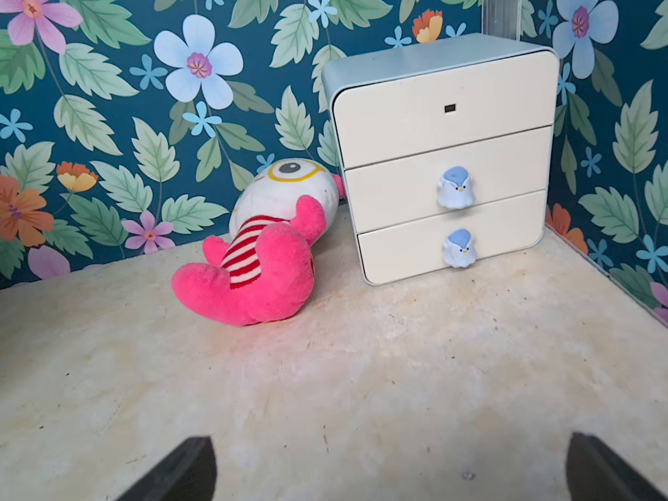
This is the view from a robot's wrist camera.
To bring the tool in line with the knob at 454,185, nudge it right.
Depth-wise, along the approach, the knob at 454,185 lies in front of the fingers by 23.3 cm.
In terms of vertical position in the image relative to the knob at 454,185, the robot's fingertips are further down.
